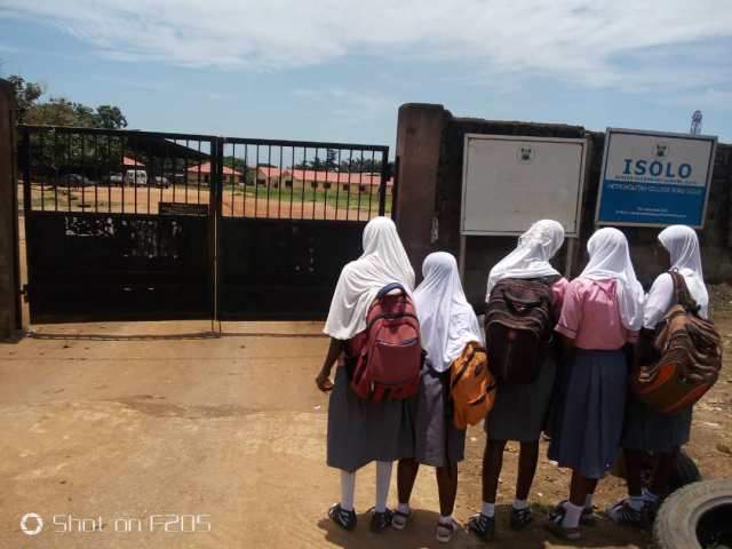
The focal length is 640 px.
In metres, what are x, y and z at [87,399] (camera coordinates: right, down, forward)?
(-2.11, 0.95, 4.82)

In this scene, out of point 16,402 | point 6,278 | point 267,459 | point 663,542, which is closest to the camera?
point 663,542

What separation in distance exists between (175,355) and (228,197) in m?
16.1

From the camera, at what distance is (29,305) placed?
251 inches

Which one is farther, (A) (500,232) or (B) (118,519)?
(A) (500,232)

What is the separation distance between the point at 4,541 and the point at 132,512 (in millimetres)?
568

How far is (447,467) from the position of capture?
3.08 meters

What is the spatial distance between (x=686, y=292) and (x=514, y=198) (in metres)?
3.40

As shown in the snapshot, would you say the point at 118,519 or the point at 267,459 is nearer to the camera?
the point at 118,519

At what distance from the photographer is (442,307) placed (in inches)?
120

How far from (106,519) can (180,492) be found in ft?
1.36

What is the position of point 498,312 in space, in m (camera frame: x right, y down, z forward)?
(0.62, 0.18, 3.00)

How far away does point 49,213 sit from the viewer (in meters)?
6.08

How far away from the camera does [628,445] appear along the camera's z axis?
10.8ft

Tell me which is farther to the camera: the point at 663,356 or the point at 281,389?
the point at 281,389

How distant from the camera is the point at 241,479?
3676 mm

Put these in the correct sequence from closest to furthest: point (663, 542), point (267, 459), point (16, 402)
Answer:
point (663, 542) → point (267, 459) → point (16, 402)

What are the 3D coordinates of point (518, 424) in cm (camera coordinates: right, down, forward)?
(76, 75, 316)

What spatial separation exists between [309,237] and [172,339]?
176cm

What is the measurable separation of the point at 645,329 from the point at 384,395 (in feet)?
4.40

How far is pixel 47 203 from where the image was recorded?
702 inches

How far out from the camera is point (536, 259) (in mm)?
3225

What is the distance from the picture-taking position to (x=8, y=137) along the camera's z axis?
5977mm
